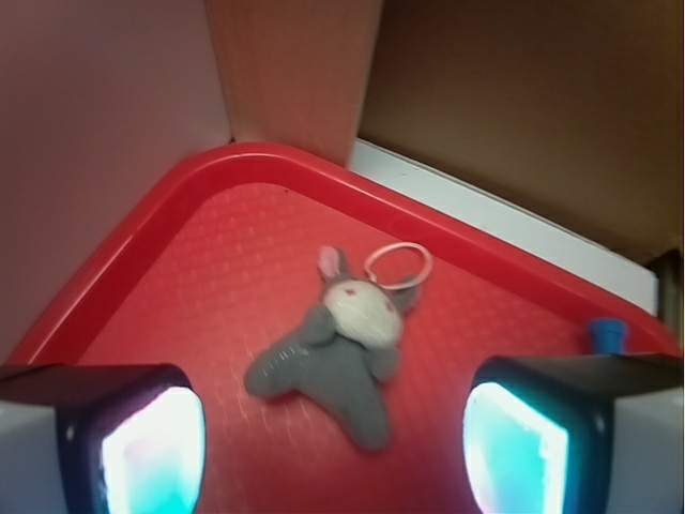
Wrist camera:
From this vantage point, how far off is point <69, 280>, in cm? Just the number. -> 15.4
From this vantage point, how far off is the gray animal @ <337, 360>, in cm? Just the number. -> 13.3
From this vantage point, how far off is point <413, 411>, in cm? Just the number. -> 15.6
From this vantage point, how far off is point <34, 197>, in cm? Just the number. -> 12.7
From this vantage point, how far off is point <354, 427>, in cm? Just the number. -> 13.2
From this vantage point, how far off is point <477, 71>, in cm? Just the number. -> 16.8
